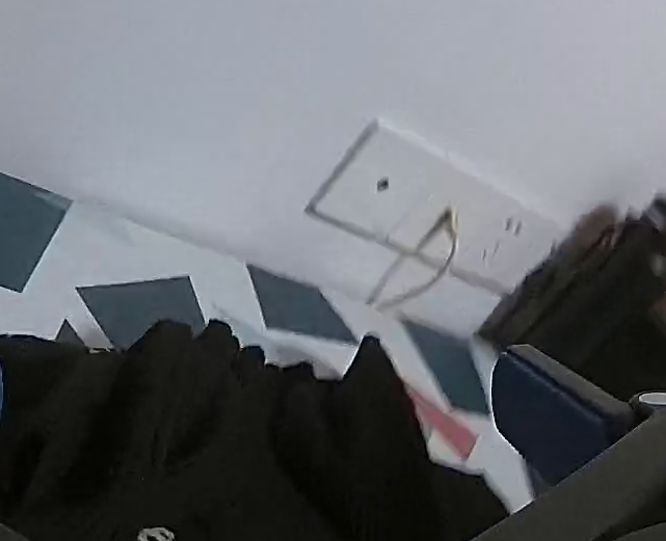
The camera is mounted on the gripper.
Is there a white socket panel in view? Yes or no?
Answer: yes
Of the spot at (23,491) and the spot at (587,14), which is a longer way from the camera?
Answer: the spot at (587,14)
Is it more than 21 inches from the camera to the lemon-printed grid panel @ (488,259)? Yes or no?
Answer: No lemon-printed grid panel in view, so I can't say.
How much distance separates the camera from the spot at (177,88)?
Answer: 20.2 inches
